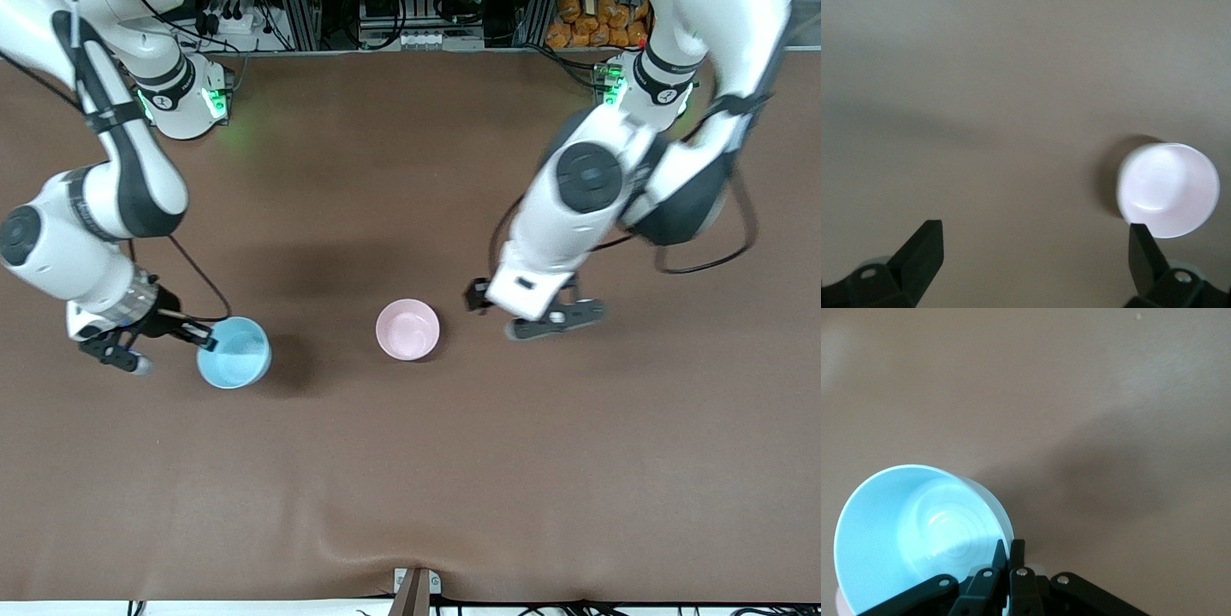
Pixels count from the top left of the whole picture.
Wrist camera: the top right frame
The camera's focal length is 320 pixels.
Prompt: From the tips of the fingers, how far forward along the approach axis is the pink bowl seen at column 1169, row 188?
A) 4.4in B) 9.5in C) 20.4in
Response: B)

Prompt: By how much, and which way, is the pink bowl seen at column 1169, row 188 off to the side of the gripper?
A) 6.1in left B) 6.1in right
Response: B)

